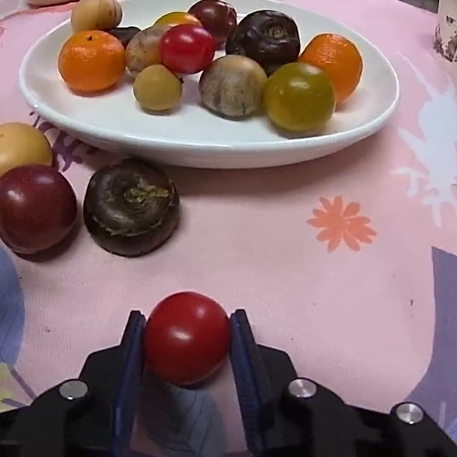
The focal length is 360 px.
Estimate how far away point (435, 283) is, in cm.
13.9
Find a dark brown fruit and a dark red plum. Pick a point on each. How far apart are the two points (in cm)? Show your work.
Dark brown fruit: pixel (131, 207), depth: about 14.6 cm
Dark red plum: pixel (34, 210), depth: about 13.3 cm
Difference in the image plane: about 3.7 cm
Depth difference = 14.6 - 13.3 = 1.3 cm
Straight-line distance = sqrt(difference in the image plane^2 + depth difference^2) = sqrt(3.7^2 + 1.3^2) = 3.9 cm
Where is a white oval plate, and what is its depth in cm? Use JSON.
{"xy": [370, 123], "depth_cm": 15.3}
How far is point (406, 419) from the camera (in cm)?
6.2
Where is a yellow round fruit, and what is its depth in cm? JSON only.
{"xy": [10, 156], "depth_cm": 15.6}
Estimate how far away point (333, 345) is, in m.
0.12
